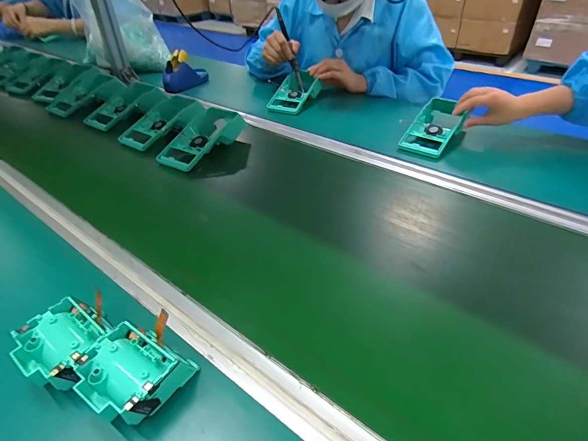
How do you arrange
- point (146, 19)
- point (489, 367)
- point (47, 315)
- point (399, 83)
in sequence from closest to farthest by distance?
1. point (47, 315)
2. point (489, 367)
3. point (399, 83)
4. point (146, 19)

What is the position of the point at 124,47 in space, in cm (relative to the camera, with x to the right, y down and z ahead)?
(-47.7, -48.7, 102.8)

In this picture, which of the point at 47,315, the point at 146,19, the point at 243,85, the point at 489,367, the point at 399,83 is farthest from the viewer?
the point at 243,85

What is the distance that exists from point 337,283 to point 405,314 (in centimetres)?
16.5

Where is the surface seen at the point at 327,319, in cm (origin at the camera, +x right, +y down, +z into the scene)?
(7.6, 22.2, 81.5)

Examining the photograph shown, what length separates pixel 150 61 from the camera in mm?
1086

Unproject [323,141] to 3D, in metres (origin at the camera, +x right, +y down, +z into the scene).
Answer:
(0.057, -0.154, 0.709)

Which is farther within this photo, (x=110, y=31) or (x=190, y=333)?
(x=110, y=31)

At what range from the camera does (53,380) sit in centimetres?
31.0

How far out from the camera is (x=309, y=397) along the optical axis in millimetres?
322

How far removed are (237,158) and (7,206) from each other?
1.342 feet

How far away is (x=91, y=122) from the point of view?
810mm

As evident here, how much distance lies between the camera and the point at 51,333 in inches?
13.49

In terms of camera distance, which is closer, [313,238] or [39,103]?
[313,238]

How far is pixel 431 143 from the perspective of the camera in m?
0.707

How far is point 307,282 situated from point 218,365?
0.482 metres

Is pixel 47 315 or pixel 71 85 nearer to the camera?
pixel 47 315

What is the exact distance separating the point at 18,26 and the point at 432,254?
68.13 inches

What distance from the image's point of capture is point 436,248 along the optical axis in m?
0.811

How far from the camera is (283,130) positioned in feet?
2.437

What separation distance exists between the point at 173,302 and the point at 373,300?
53.1cm

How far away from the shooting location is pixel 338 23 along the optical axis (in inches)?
37.67

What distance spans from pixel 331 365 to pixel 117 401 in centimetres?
58.2
